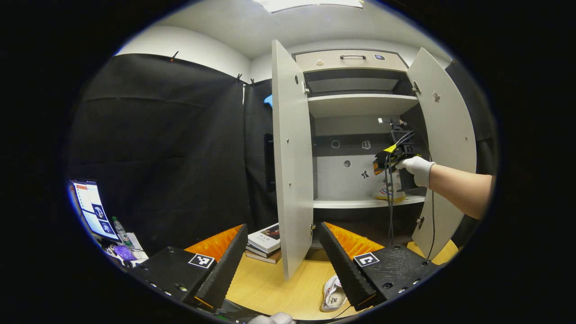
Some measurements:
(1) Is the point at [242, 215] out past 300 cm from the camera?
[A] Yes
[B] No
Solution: B
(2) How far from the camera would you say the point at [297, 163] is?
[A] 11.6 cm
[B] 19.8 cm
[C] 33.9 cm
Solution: C
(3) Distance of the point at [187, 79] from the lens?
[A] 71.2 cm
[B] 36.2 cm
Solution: A
